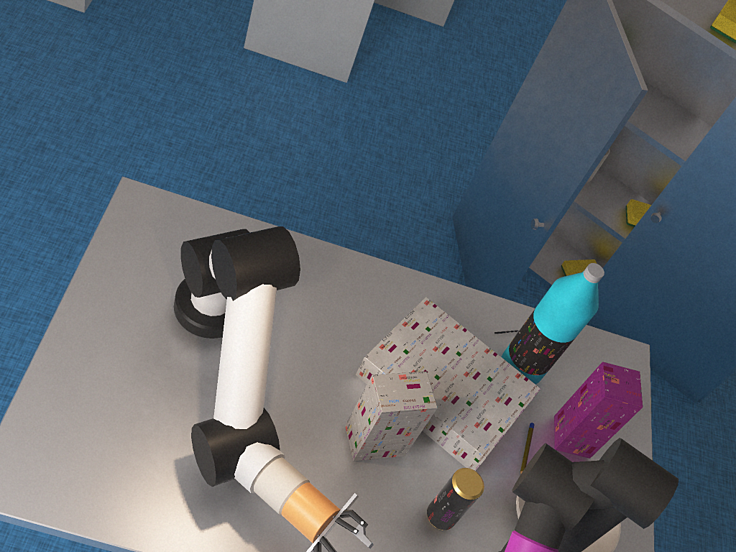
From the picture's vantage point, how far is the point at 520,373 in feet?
5.574

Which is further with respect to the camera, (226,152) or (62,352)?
(226,152)

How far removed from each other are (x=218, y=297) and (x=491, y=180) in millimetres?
1229

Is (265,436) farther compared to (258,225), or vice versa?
(258,225)

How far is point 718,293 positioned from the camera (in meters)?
2.451

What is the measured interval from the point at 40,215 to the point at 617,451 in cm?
182.6

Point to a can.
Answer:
(455, 499)

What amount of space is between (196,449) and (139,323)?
0.977 ft

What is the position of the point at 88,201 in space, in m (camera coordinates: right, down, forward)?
(-0.762, -0.203, 2.551)

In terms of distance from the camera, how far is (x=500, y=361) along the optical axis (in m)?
1.704

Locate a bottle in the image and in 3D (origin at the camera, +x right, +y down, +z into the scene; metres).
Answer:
[555, 323], at (0.324, 0.083, 1.614)

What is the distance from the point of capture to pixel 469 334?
172.1 centimetres

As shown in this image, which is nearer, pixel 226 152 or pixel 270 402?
pixel 270 402

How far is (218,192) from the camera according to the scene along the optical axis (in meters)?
2.696

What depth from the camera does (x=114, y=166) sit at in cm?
264.8

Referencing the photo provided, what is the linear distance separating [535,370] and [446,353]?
0.572ft

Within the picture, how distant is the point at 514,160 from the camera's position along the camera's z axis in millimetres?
2476

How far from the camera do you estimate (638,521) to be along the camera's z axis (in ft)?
3.722

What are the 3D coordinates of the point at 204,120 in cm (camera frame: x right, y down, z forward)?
(-49.9, -47.5, 284.9)
